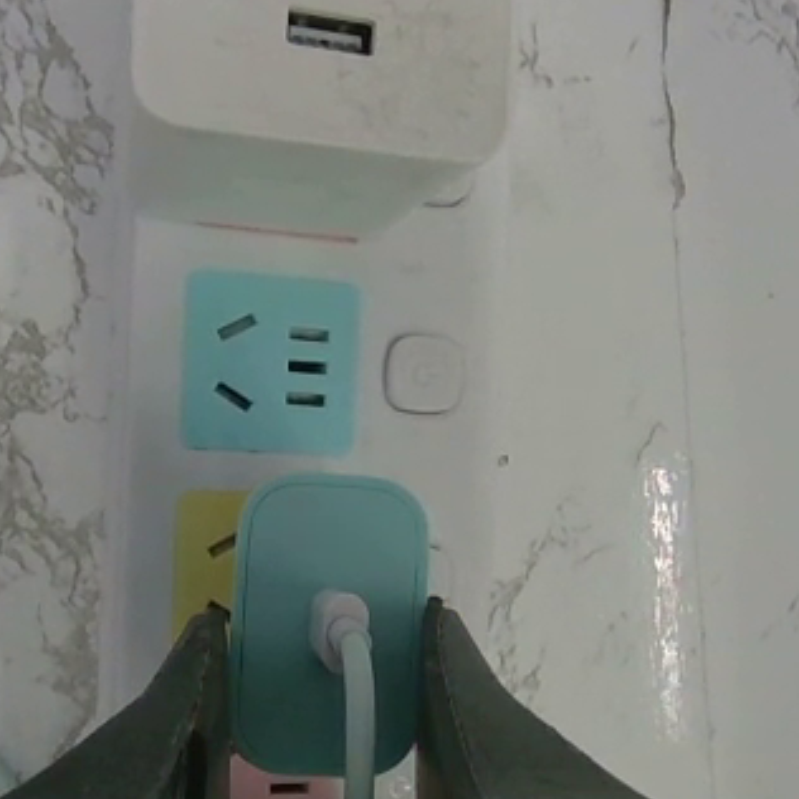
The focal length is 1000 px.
Q: If the photo is rotated 90 degrees clockwise, which ends up farther right: the free teal socket @ <269, 340> or the white adapter @ <319, 54>?
(A) the white adapter
(B) the free teal socket
A: (A)
Q: Were the photo printed and hung upside down on a wall, which of the free teal socket @ <269, 340> or the white adapter @ <319, 54> would be seen nearer the floor?
(A) the white adapter
(B) the free teal socket
A: (A)
